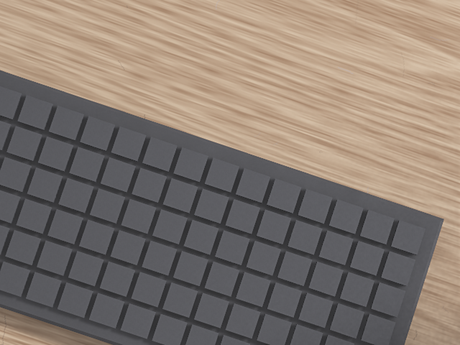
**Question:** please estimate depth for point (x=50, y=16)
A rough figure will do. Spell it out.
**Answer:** Eight hundred forty-five millimetres.

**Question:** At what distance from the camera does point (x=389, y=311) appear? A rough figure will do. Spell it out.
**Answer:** Eight hundred twenty millimetres.

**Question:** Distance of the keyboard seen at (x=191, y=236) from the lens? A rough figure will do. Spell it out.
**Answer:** Eight hundred twenty millimetres.

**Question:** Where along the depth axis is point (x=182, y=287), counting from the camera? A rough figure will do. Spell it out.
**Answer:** Eight hundred seventeen millimetres.

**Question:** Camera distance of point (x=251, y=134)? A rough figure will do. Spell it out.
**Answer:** Eight hundred forty-four millimetres.

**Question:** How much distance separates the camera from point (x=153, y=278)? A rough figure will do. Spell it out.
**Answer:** Eight hundred sixteen millimetres.

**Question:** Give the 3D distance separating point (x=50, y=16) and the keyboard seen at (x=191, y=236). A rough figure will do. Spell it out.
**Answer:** One hundred fifty-six millimetres.

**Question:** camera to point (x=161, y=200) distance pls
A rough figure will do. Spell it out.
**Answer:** Eight hundred twenty-four millimetres.

